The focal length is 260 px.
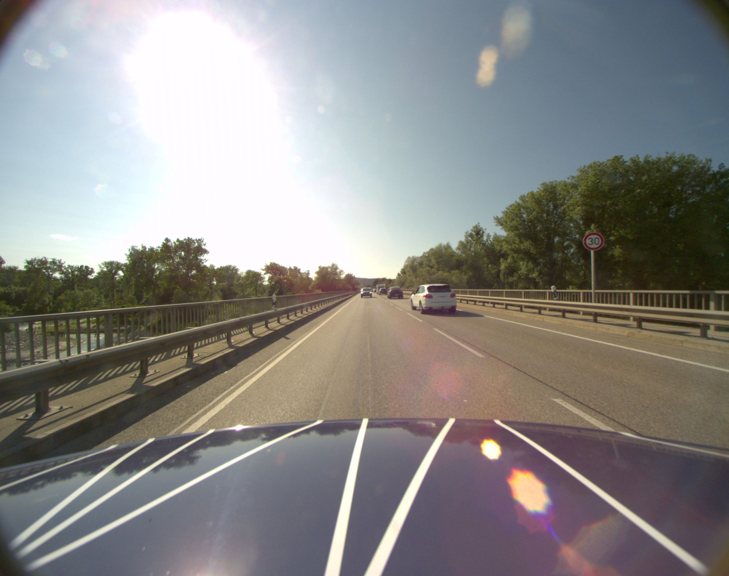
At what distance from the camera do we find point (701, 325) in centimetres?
545

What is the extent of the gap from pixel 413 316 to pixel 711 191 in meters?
65.3

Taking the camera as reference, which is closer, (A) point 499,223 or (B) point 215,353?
(B) point 215,353

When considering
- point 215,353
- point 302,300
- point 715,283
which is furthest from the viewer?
point 715,283

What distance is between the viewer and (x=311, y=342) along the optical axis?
8.08 meters

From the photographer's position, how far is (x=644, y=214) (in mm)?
50516

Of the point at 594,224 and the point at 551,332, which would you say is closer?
the point at 551,332

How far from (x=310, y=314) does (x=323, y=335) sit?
6.91 m

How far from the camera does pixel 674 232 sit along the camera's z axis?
1847 inches

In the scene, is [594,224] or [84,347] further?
[594,224]

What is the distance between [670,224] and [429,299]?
209 ft

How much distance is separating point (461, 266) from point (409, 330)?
56562mm

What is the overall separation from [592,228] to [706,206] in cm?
1530

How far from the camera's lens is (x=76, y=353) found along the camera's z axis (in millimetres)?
4290

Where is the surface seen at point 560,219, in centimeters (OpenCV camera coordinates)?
(4782, -1754, 6300)

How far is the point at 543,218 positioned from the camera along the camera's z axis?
60.0 metres

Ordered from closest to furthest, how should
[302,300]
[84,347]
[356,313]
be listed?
1. [84,347]
2. [356,313]
3. [302,300]

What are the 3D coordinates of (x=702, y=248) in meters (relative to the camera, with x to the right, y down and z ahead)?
(60.83, -7.65, 46.25)

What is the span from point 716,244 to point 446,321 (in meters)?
69.6

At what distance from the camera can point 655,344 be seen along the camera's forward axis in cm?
609

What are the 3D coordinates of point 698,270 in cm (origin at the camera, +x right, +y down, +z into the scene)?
(6057, -370, 4661)

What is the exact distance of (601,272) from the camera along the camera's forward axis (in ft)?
186

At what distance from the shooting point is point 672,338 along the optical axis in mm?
6412
